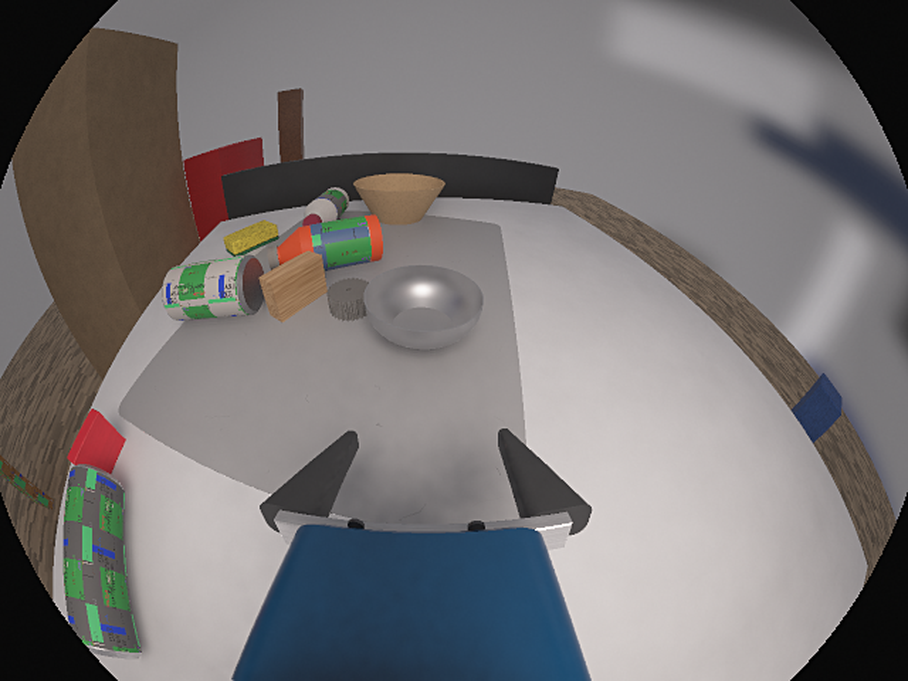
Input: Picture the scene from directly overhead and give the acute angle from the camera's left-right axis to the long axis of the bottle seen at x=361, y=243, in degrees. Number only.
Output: 28
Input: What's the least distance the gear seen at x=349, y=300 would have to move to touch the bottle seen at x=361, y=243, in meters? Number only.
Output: 0.049
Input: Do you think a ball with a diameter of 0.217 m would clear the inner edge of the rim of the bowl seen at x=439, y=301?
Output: no
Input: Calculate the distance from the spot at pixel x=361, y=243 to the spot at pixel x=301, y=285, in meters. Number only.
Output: 0.095
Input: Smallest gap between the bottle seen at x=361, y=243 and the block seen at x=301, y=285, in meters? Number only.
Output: 0.009
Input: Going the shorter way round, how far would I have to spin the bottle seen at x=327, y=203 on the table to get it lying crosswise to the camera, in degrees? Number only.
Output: 87
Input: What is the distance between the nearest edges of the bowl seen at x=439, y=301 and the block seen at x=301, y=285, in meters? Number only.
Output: 0.077
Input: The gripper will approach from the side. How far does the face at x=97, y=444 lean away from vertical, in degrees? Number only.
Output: 0
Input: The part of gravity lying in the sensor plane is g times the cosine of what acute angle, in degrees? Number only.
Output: 41
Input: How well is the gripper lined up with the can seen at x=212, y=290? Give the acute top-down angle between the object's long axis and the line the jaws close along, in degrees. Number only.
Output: 7
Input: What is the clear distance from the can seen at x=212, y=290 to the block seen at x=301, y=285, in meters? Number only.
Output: 0.015
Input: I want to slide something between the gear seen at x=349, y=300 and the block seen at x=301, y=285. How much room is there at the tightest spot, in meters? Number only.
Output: 0.023
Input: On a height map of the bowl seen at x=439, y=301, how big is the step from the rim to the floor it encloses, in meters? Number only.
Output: 0.037
